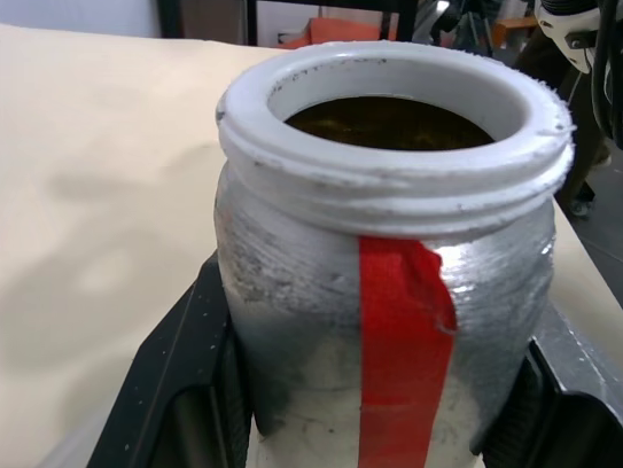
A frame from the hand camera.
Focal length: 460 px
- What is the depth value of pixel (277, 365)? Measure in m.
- Roughly 0.061 m.
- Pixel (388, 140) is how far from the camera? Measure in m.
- Roughly 0.073 m.
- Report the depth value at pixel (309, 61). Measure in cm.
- Roughly 6.5 cm.
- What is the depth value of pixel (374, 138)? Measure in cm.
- Roughly 7.3 cm.
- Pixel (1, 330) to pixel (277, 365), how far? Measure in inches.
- Roughly 9.3 in.
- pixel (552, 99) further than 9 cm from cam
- No.
